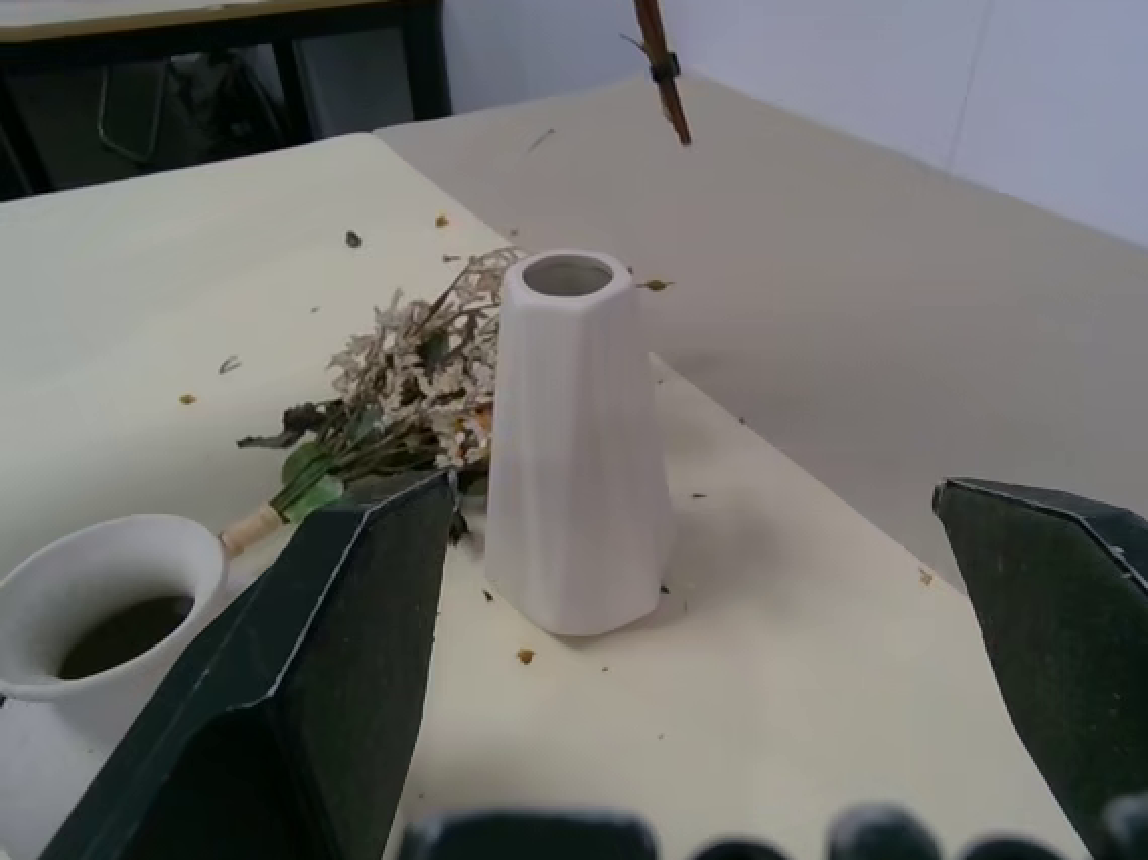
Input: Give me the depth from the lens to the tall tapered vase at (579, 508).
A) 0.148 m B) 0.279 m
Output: B)
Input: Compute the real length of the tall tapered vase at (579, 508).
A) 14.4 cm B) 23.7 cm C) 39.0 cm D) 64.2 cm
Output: A)
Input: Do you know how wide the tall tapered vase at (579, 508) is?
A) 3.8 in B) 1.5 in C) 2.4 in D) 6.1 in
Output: C)
